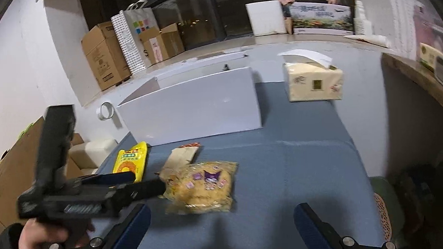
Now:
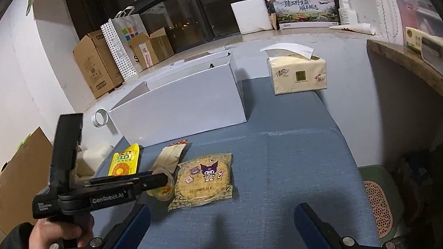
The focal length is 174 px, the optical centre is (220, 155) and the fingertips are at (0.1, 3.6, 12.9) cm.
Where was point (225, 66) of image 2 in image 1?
[244, 70]
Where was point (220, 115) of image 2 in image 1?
[234, 119]
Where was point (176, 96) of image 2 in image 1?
[191, 96]
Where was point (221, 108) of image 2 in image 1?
[235, 113]
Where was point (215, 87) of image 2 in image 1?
[230, 90]
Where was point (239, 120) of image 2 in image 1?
[255, 126]
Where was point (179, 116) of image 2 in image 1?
[192, 117]
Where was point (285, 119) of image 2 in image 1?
[301, 128]
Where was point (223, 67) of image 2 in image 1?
[241, 70]
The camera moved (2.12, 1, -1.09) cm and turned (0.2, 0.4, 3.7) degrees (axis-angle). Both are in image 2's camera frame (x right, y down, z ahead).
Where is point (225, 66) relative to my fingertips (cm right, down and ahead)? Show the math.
Match in image 1: (244, 70)
Lens distortion: too large to triangulate
Estimated depth ≈ 25.8 cm
Right of the camera ≈ 0.9 cm
Down from the camera ≈ -14.5 cm
From the fingertips = (right, down, depth) − fingertips = (0.9, -14.5, 25.8) − (0.1, 3.6, 12.9) = (0.8, -18.1, 12.9) cm
Would the fingertips close on that exact spot? no
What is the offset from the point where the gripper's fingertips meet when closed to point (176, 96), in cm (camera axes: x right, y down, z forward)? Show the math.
Match in image 1: (191, 96)
Lens distortion: too large to triangulate
Estimated depth ≈ 29.7 cm
Right of the camera ≈ -7.9 cm
Down from the camera ≈ -10.8 cm
From the fingertips = (right, down, depth) − fingertips = (-7.9, -10.8, 29.7) − (0.1, 3.6, 12.9) = (-8.0, -14.4, 16.8) cm
Would the fingertips close on that exact spot? no
